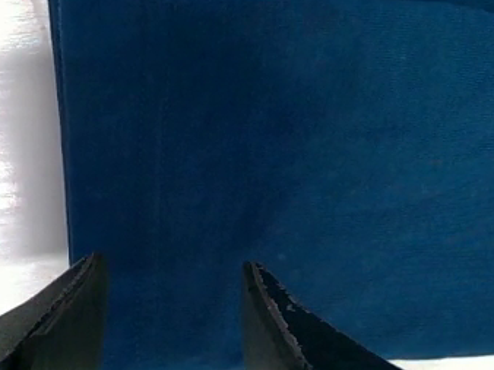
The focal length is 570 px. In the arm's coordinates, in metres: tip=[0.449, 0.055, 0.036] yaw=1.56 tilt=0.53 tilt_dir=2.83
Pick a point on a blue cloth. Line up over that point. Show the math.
Blue cloth: at (361, 72)
Where the gripper would land: (164, 240)
Error right in the image ≈ 0.054 m
Error up in the image ≈ 0.048 m
Image right, in the arm's axes = (cos(yaw), sin(yaw)) = (cos(1.56), sin(1.56)) = (0.011, 1.000)
Image up, in the arm's axes = (-sin(yaw), cos(yaw)) = (-1.000, 0.011)
Move = error right × image right + error up × image up = 0.054 × (0.011, 1.000) + 0.048 × (-1.000, 0.011) = (-0.047, 0.055) m
Goal = tip + move = (0.449, 0.055) + (-0.047, 0.055) = (0.402, 0.110) m
Length of the move = √((-0.047)² + 0.055²) = 0.072 m
Lined up to begin with (within 0.02 m)? 0.072 ≥ 0.02, so no
